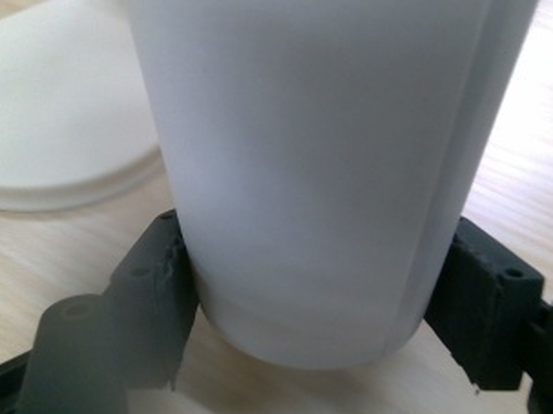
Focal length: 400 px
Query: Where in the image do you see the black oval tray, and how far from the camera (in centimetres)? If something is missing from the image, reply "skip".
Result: skip
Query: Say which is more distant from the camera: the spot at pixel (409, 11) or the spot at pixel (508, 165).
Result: spot at pixel (508, 165)
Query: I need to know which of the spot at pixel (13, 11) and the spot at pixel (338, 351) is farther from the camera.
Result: spot at pixel (13, 11)
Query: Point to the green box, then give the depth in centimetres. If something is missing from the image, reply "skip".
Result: skip
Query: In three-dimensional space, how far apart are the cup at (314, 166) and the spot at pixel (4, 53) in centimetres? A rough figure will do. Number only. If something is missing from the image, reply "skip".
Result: 16
